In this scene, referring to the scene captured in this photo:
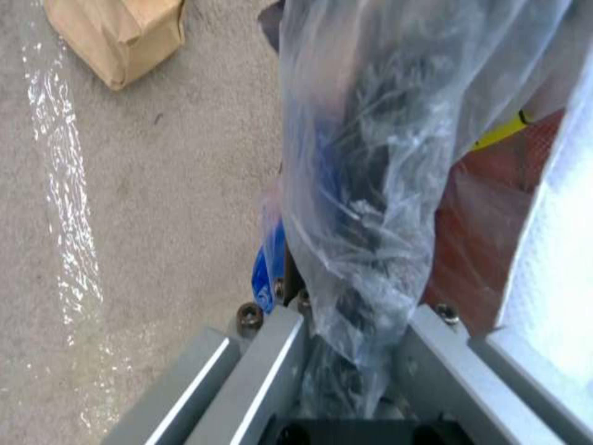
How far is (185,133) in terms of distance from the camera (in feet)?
1.263

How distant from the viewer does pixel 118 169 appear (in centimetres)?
36.2

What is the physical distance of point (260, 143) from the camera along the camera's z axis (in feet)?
1.370

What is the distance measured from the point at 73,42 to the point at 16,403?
31.0cm

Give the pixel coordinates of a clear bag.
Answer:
(365, 186)

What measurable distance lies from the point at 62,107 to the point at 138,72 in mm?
91

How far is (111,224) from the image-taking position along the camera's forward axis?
1.188 ft

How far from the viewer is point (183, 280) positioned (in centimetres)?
39.3

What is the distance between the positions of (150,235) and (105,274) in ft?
0.200

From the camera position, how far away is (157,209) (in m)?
0.378

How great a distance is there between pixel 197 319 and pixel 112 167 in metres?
0.176

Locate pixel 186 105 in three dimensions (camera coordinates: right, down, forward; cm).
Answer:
(-13.9, -11.1, 38.4)

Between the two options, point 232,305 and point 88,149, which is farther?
point 232,305

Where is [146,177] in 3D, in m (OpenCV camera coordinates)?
(-0.185, -0.041, 0.372)

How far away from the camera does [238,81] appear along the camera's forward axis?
40.3cm

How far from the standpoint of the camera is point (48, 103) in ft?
1.099
